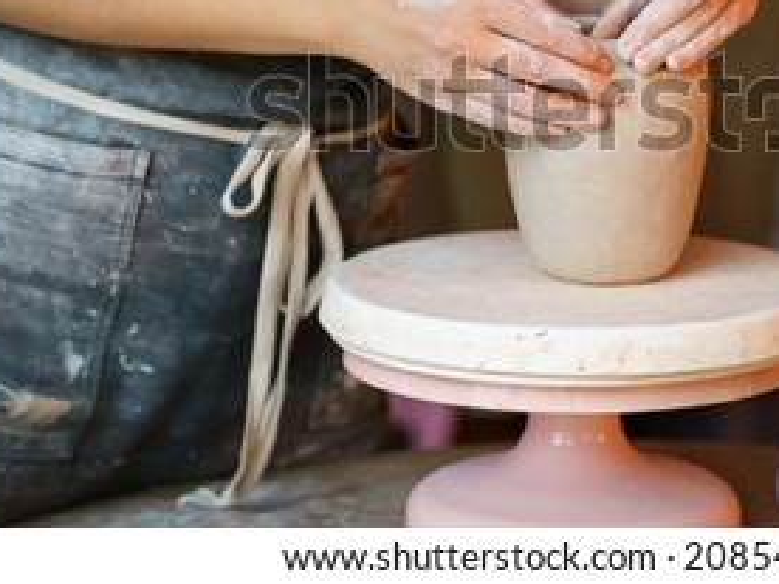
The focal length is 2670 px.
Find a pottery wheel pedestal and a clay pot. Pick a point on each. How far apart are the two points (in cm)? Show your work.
Pottery wheel pedestal: pixel (571, 368), depth ≈ 131.2 cm
Clay pot: pixel (616, 181), depth ≈ 142.2 cm
Gap across the image ≈ 9.2 cm
Depth gap = 142.2 - 131.2 = 11.0 cm
Straight-line distance = √(gap across the image² + depth gap²) = √(9.2² + 11.0²) = 14.3 cm
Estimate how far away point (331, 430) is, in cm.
162.8
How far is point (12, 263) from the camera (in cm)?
147.0
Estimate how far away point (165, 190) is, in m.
1.49
